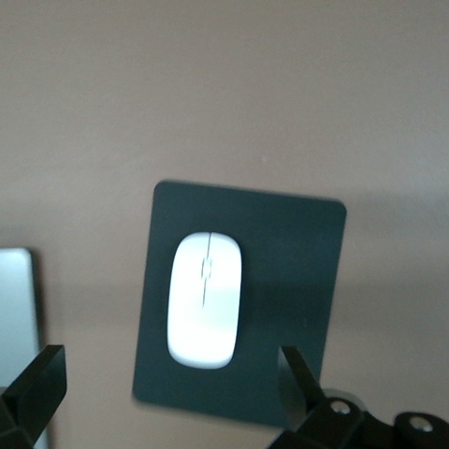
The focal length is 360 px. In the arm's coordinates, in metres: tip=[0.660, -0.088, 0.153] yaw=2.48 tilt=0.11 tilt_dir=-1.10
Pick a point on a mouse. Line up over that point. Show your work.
Mouse: at (203, 309)
Going straight down, the gripper lands at: (199, 297)
Offset right in the picture ≈ 0.003 m
Offset up in the picture ≈ -0.010 m
Picture right, in the arm's axes = (cos(yaw), sin(yaw)) = (cos(2.48), sin(2.48)) = (-0.789, 0.614)
Picture up, in the arm's axes = (-sin(yaw), cos(yaw)) = (-0.614, -0.789)
Move = offset right × picture right + offset up × picture up = 0.003 × (-0.789, 0.614) + (-0.010) × (-0.614, -0.789) = (0.004, 0.010) m
New position = tip + move = (0.660, -0.088) + (0.004, 0.010) = (0.664, -0.078) m
Distance to move = √(0.004² + 0.010²) = 0.011 m
Lined up to begin with (within 0.02 m)? 0.011 < 0.02, so yes
